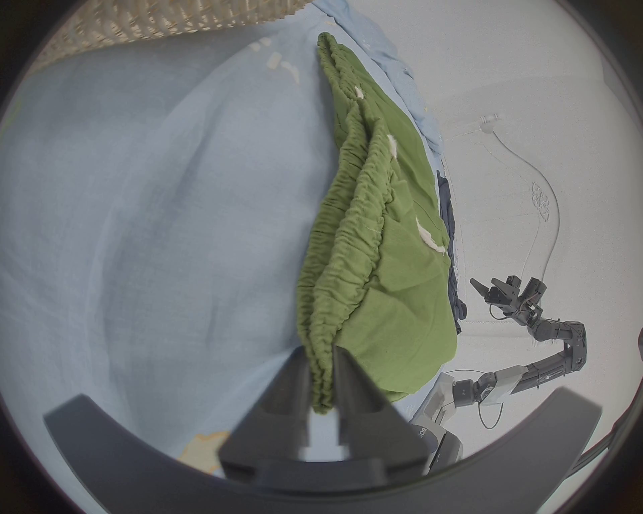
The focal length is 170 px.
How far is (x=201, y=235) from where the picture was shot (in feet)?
0.19

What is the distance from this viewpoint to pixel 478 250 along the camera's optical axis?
73.2cm

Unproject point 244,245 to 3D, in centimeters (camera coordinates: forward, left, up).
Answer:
(7.1, 3.3, 0.5)

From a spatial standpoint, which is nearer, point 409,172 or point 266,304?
point 266,304

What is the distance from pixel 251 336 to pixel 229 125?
0.10m

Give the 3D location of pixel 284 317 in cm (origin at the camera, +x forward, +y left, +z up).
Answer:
(8.1, 1.8, -2.9)

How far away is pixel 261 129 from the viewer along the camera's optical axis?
7.8 cm

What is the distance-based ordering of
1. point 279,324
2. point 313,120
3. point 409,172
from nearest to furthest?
point 279,324, point 313,120, point 409,172

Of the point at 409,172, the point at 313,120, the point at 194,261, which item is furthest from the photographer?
the point at 409,172

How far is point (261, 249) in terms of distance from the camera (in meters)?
0.08

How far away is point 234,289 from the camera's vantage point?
0.07m

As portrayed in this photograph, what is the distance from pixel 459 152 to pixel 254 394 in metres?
1.46

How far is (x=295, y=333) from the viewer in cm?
8.3

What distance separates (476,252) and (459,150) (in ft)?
2.34

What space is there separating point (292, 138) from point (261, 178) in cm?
3.9

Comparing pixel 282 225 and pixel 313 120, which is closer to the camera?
pixel 282 225

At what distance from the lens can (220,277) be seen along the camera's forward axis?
62 mm

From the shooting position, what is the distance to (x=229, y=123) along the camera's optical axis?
0.214 feet

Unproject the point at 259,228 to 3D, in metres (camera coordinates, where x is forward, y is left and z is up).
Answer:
(0.076, 0.028, 0.013)

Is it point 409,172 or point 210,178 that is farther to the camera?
point 409,172

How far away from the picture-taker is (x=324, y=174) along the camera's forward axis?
0.11 meters

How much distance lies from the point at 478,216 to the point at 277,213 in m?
1.14

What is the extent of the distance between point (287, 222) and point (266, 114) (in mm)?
66
